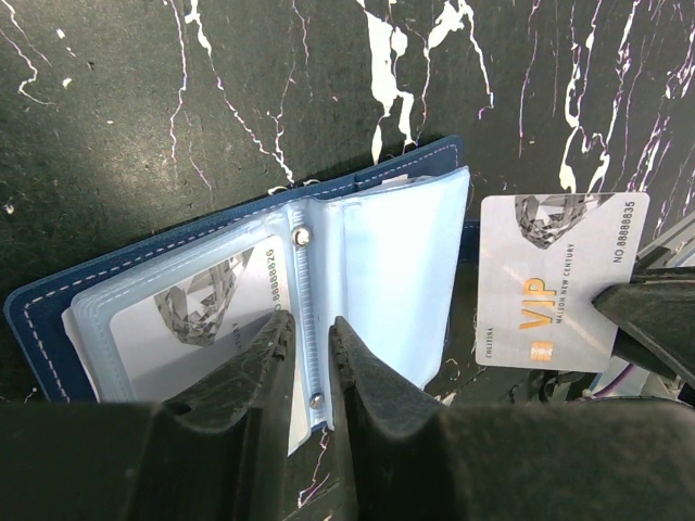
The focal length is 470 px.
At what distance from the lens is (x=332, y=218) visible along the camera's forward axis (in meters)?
0.139

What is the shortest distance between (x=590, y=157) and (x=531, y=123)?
82 mm

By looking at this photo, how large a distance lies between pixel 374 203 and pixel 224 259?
0.049 meters

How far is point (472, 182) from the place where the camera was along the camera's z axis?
0.209 meters

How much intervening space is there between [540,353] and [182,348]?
15.2cm

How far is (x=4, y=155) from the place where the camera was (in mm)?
91

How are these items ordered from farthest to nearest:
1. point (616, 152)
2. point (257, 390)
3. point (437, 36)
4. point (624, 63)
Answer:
point (616, 152) > point (624, 63) > point (437, 36) > point (257, 390)

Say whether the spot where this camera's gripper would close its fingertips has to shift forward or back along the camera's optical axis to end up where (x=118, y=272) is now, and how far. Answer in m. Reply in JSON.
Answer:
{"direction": "back", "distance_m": 0.039}

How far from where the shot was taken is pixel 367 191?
0.146 m

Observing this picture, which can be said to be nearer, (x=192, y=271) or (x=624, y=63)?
(x=192, y=271)

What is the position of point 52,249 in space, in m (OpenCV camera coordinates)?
(-0.068, -0.003, 0.103)

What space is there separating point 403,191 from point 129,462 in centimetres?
12.6

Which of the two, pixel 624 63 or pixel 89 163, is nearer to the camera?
pixel 89 163

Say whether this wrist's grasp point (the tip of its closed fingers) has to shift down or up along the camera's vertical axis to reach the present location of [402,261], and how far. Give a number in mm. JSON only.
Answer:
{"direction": "up", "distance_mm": 19}

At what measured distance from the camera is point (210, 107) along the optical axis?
0.117 m

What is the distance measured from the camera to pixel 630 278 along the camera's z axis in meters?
0.182

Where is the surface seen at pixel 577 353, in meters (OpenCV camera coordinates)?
(0.095, 0.039, 0.200)

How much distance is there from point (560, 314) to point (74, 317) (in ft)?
0.567

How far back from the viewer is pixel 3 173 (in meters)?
0.092

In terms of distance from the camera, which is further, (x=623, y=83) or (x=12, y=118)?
(x=623, y=83)

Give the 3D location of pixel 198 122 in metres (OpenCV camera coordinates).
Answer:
(-0.038, -0.035, 0.117)

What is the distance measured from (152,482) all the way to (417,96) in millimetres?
156

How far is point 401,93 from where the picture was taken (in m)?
0.161

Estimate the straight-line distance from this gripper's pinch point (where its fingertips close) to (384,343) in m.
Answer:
0.039

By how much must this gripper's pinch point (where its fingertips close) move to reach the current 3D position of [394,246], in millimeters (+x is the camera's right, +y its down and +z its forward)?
(28, -24, 7)

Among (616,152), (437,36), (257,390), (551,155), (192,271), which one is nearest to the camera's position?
(257,390)

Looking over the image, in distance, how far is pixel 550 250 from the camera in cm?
17.9
